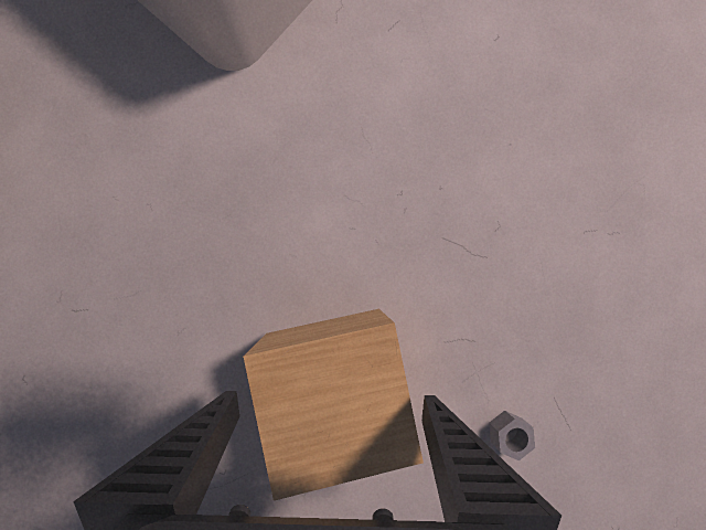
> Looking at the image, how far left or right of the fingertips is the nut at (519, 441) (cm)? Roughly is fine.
Best guess: 10 cm right.
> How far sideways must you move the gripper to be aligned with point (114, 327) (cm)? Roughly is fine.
Should be 12 cm left.
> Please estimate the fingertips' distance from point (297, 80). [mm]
roughly 164 mm
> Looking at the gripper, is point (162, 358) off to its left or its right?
Left, that's it.
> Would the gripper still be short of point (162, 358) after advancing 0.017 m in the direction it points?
Yep.
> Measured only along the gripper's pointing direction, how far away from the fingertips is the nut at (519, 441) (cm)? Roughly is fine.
About 3 cm along the axis.
